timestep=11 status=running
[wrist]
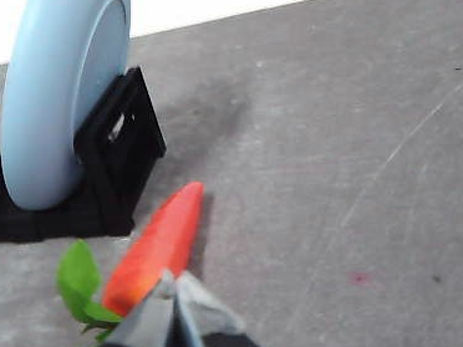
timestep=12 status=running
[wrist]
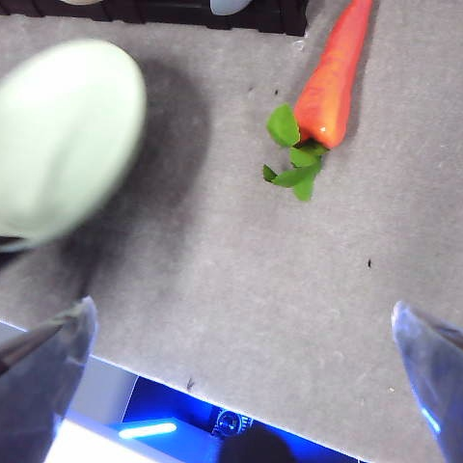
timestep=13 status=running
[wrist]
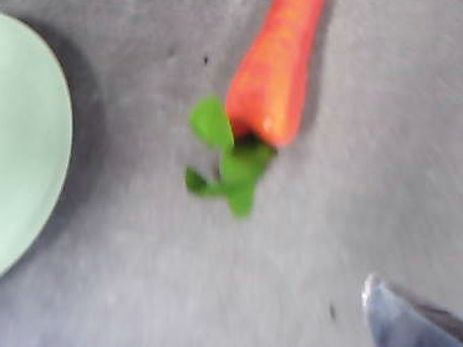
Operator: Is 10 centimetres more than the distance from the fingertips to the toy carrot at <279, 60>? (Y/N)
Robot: N.
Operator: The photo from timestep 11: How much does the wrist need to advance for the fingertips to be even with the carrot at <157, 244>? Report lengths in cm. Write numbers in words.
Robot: Seventeen centimetres.
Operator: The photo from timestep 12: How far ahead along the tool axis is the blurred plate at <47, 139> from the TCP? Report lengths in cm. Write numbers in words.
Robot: Twenty-nine centimetres.
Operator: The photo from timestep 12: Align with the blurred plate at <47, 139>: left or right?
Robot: Left.
